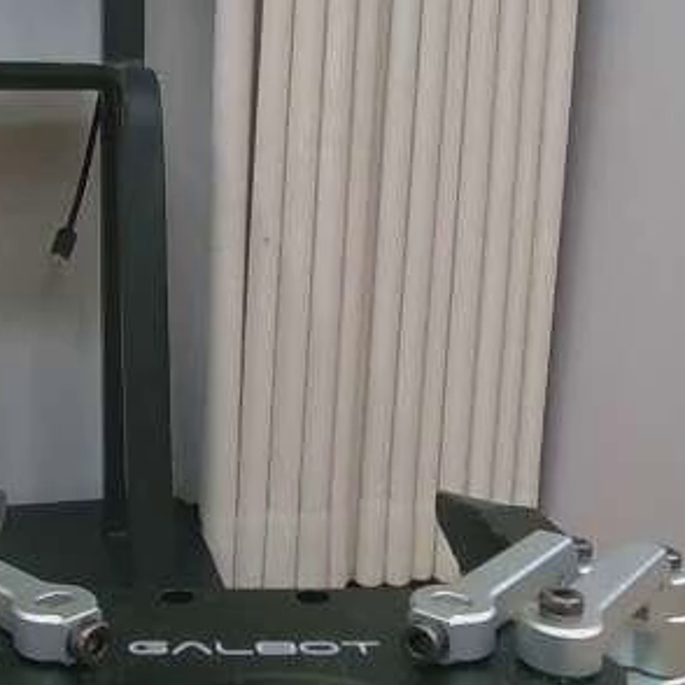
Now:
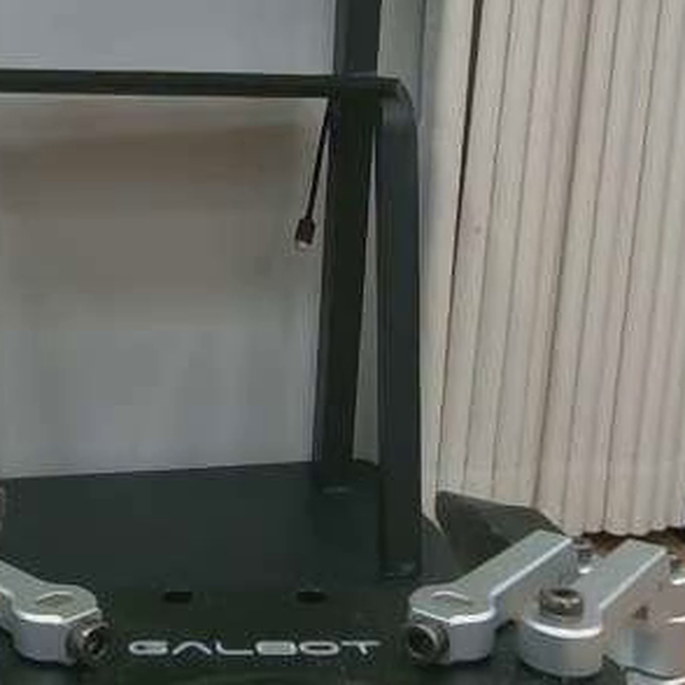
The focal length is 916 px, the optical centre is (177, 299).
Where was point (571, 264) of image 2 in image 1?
[381, 281]
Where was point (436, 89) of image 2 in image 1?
[216, 80]
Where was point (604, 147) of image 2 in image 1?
[413, 148]
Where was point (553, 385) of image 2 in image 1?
[366, 418]
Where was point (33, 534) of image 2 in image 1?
out of view
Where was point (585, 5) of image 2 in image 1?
out of view
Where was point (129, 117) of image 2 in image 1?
out of view
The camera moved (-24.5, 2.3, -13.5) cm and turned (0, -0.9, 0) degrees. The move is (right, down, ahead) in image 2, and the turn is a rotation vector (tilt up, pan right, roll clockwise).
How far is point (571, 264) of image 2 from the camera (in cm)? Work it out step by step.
In image 1: (381, 281)
Lens distortion: small
Corrected for the turn = (381, 281) rotated by (0, 0.9, 0) degrees = (396, 281)
Disparity in x = 396 - 571 = -175 px
Pixels from centre = 396 - 177 = 219 px
Depth = (focal length * move right - pixels from centre * move ahead) / disparity = (916 * (-24.5) - 219 * (-13.5)) / (-175) = (-22442 - (-2956.5)) / (-175) = -19485.5 / (-175) = 111.3 cm
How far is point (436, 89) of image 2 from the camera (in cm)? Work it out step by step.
In image 1: (216, 80)
Lens distortion: small
Corrected for the turn = (216, 80) rotated by (0, 0.9, 0) degrees = (230, 80)
Disparity in x = 230 - 436 = -206 px
Pixels from centre = 230 - 177 = 53 px
Depth = (focal length * move right - pixels from centre * move ahead) / disparity = (916 * (-24.5) - 53 * (-13.5)) / (-206) = (-22442 - (-715.5)) / (-206) = -21726.5 / (-206) = 105.5 cm
